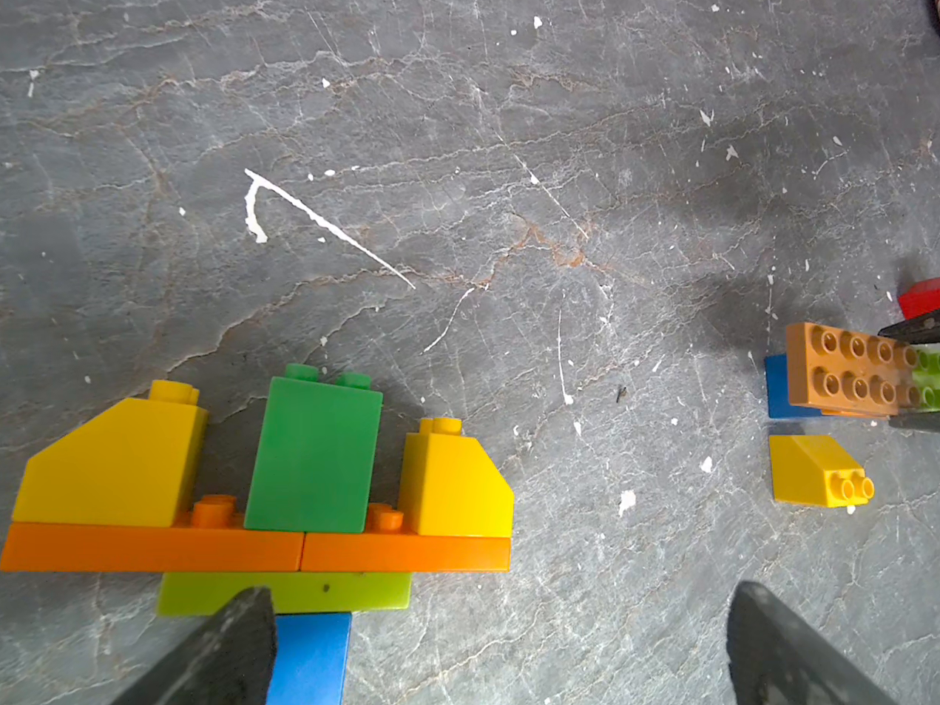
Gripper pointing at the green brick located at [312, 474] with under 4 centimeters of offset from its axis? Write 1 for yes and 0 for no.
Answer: 0
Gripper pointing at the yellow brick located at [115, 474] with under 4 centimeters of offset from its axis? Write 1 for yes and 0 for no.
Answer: 0
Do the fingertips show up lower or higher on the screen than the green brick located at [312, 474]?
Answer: lower
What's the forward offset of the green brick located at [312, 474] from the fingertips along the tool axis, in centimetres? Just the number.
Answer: 4.4
